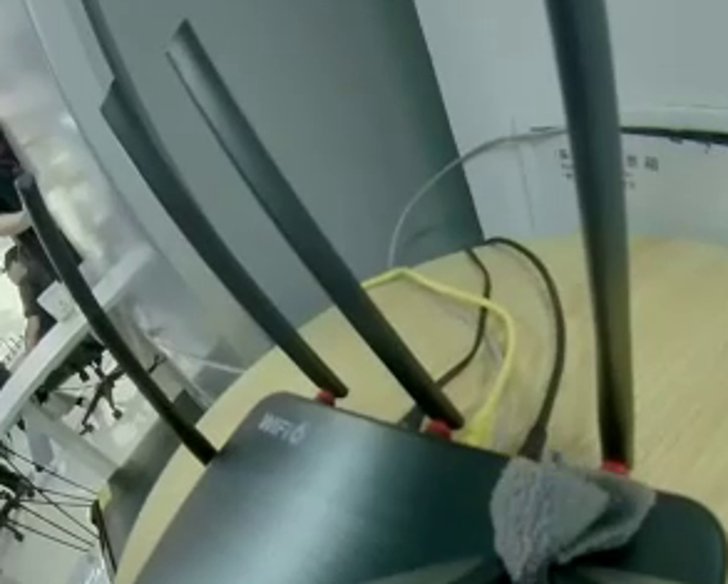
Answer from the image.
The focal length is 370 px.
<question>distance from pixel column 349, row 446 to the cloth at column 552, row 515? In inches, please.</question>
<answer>4.4 inches</answer>
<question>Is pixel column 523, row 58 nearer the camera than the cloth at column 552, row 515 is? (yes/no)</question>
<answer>no</answer>
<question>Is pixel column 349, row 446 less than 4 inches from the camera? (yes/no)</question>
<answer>no</answer>
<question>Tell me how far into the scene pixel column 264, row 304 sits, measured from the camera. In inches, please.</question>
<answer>8.4 inches</answer>
